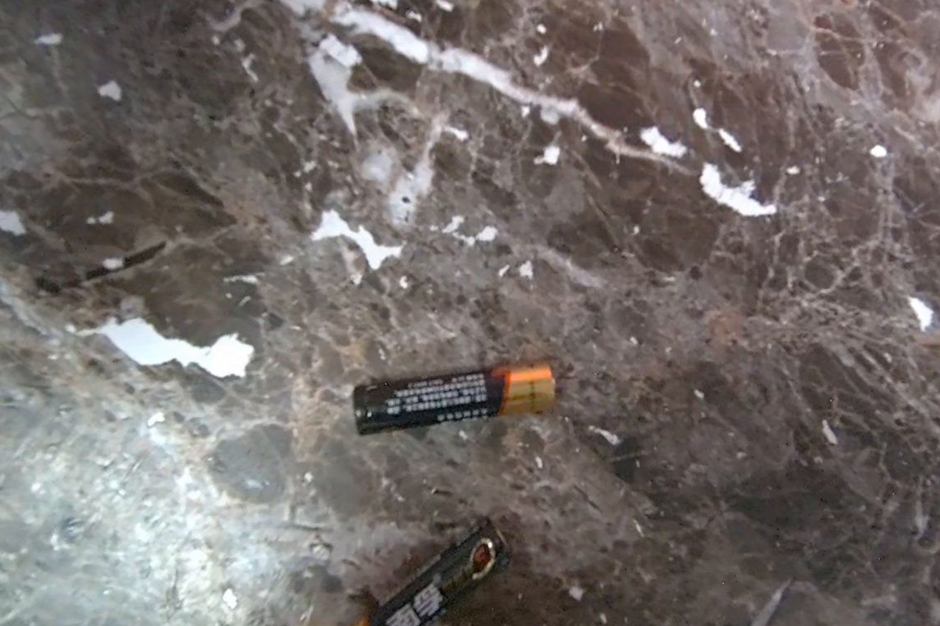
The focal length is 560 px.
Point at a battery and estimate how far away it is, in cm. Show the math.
Pixel: (403, 403)
Opposite edges: (354, 410), (555, 384)
Size in the image = sqrt((555 - 354)^2 + (410 - 384)^2) = 203 px
Real size ≈ 4.3 cm
Depth = focal length * real size / size in the image = 560 * 4.3 / 203 = 11.9 cm
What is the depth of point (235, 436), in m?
0.120
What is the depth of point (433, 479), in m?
0.125
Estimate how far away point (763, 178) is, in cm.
14.2
